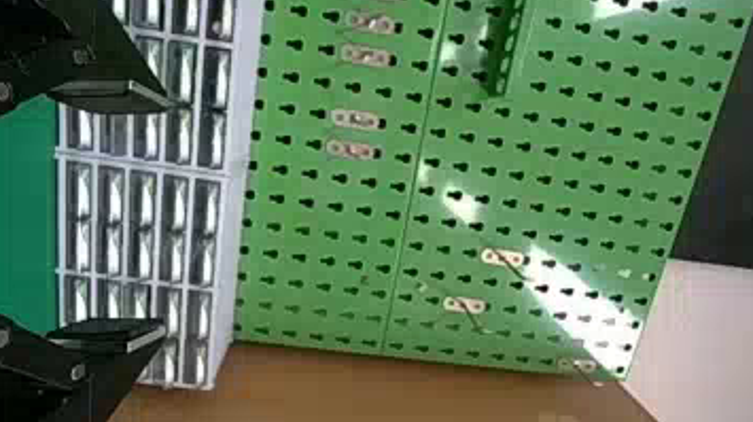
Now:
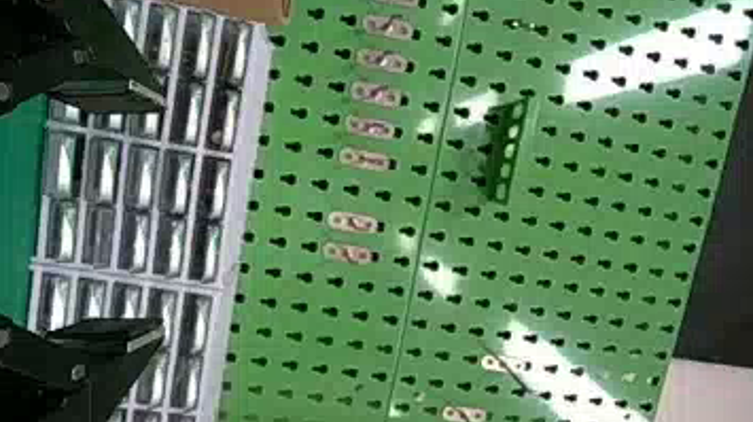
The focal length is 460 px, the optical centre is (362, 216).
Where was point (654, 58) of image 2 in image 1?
out of view
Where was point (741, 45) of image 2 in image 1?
out of view
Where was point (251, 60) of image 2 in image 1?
out of view
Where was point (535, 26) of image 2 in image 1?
out of view
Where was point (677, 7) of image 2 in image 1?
out of view
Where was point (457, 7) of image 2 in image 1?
out of view
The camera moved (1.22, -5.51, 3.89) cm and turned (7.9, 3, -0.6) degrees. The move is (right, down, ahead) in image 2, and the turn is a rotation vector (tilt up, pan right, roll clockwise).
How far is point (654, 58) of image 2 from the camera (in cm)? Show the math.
Match in image 1: out of view, so can't triangulate
Depth by eye ≈ 74.4 cm
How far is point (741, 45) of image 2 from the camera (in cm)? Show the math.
Match in image 1: out of view, so can't triangulate
Depth by eye ≈ 75.9 cm
